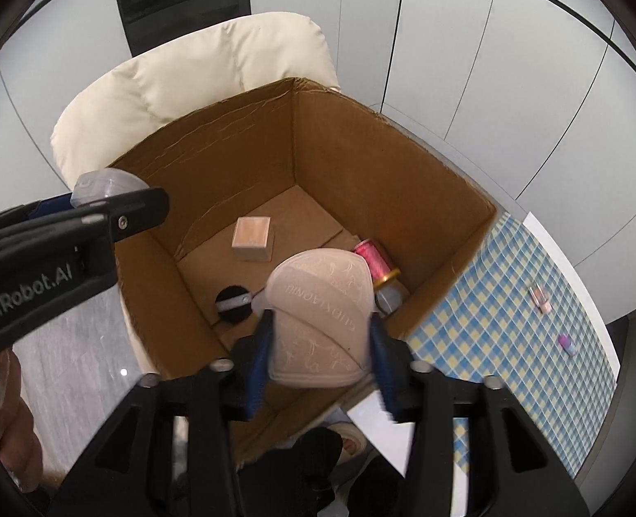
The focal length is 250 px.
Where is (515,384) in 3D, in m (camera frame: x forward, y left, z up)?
(0.261, -0.299, -0.195)

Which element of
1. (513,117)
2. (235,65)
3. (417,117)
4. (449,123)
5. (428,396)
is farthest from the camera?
(417,117)

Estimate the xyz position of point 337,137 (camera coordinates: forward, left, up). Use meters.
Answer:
(0.294, -0.025, 0.152)

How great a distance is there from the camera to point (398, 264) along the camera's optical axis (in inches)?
14.04

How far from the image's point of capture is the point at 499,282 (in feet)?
1.11

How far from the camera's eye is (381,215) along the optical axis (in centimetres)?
32.5

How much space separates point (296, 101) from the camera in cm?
30.1

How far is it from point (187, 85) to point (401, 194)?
0.36m

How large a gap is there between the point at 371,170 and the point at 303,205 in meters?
0.18

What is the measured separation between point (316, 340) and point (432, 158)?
200mm

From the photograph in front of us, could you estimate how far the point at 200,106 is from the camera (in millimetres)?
328

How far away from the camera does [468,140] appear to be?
0.96 meters

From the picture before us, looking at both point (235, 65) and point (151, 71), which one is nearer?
point (151, 71)

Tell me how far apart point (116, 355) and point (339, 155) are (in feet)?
3.26

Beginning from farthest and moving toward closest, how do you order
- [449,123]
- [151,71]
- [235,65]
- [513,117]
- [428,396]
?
[449,123]
[513,117]
[235,65]
[151,71]
[428,396]

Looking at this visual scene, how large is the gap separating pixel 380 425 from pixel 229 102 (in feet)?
1.40

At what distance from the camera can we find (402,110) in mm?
1166

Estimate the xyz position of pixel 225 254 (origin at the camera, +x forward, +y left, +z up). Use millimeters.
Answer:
(389, 148, 6)

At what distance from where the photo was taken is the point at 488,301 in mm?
324

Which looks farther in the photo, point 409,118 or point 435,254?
point 409,118

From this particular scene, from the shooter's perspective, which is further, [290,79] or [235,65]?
[235,65]

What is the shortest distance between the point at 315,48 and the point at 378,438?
602 mm

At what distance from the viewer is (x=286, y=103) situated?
302 mm
